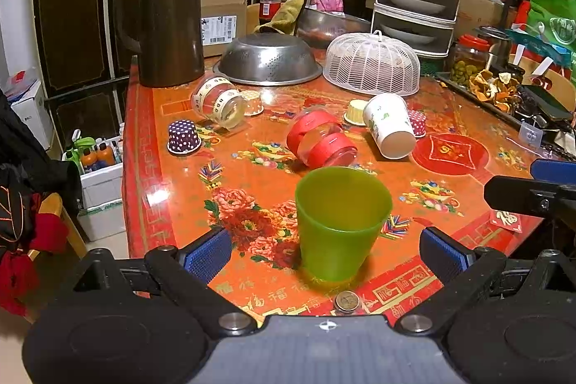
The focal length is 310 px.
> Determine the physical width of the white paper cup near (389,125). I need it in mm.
I'd say 56 mm.
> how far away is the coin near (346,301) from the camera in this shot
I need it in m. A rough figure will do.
Approximately 0.23 m.
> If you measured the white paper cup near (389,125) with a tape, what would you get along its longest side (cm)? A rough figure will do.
About 10 cm.
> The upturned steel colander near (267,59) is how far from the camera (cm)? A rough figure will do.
59 cm, roughly.
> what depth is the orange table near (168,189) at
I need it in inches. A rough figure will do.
About 13 in.
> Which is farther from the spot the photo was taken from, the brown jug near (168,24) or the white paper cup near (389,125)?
Looks like the brown jug.
